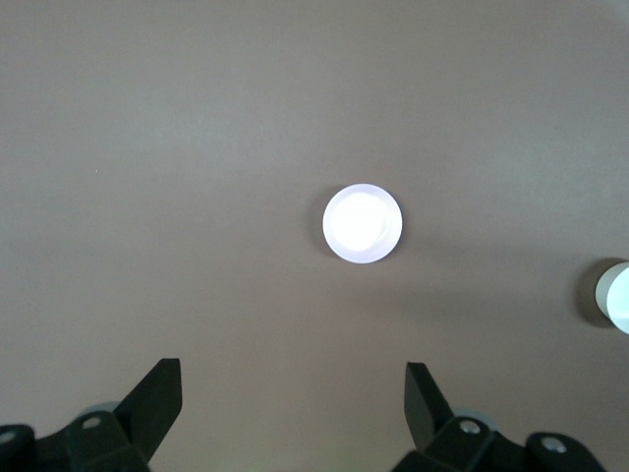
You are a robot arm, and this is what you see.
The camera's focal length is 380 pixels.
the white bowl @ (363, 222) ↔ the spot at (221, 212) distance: 0.234 m
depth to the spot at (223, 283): 0.647 m
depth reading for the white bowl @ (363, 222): 0.621 m
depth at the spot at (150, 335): 0.667 m
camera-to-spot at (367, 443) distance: 0.671 m
